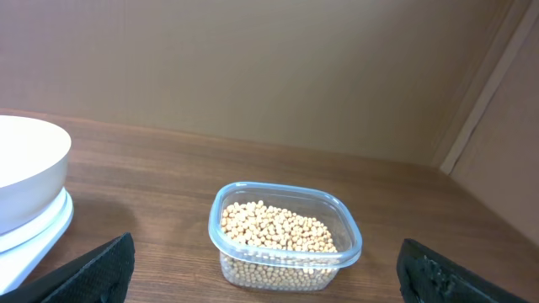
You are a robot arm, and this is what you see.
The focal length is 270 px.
> For alignment with the white bowl at pixel (34, 140), what lateral step should the arm take (centimetres)?
27.9 cm left
> If we only count the gripper's forward direction, how far is the white bowl at pixel (34, 140) from the fingertips (centimetres)?
22.5 cm
